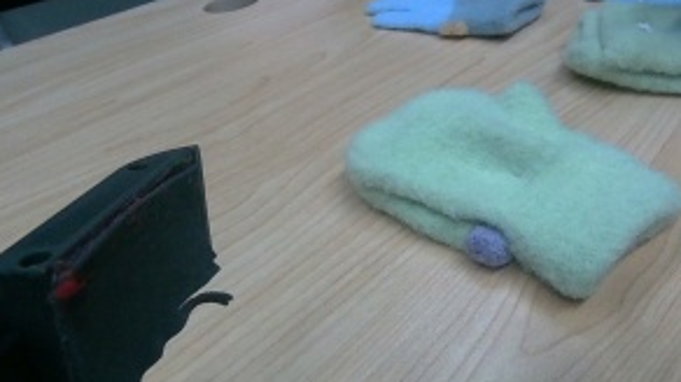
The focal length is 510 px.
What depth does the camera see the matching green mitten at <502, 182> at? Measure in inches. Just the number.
7.0
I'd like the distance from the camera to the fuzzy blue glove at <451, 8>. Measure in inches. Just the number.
13.6
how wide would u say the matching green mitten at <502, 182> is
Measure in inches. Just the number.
4.0
